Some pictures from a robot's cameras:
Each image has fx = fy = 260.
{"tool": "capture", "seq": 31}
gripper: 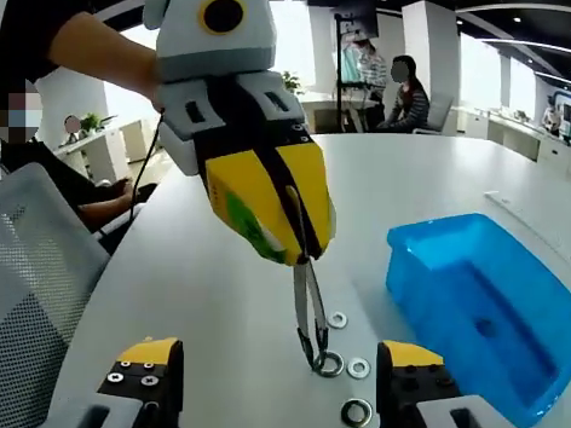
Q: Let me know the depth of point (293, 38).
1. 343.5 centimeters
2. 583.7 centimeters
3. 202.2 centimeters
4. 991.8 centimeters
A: 1
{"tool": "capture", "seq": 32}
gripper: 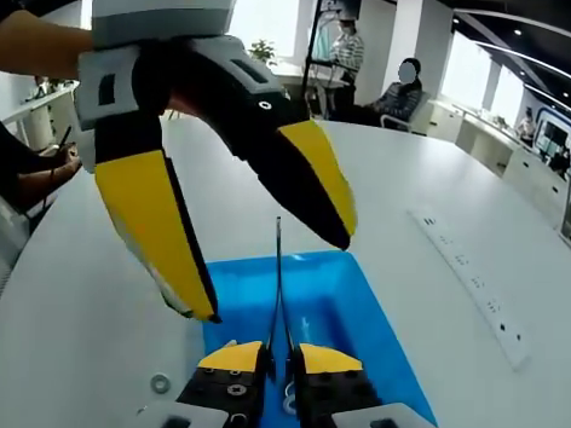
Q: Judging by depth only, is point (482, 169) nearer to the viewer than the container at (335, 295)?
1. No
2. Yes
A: 1
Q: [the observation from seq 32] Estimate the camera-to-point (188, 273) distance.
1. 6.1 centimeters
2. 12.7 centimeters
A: 1
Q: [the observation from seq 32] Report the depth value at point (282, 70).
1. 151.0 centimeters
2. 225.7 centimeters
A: 2
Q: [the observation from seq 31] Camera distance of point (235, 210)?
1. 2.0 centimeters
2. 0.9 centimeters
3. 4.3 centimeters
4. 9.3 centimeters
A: 4
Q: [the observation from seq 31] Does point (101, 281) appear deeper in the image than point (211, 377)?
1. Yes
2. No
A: 1
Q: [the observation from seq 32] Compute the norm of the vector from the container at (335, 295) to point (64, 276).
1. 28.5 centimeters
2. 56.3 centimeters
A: 1
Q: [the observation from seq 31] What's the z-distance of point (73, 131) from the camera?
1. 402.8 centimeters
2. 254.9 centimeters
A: 2
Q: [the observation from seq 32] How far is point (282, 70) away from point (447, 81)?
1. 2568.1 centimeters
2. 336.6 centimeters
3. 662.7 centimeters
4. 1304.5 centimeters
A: 2
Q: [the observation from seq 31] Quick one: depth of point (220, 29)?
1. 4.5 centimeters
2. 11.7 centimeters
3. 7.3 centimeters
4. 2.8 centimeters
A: 2
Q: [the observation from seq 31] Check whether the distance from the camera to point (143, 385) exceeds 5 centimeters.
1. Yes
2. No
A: 1
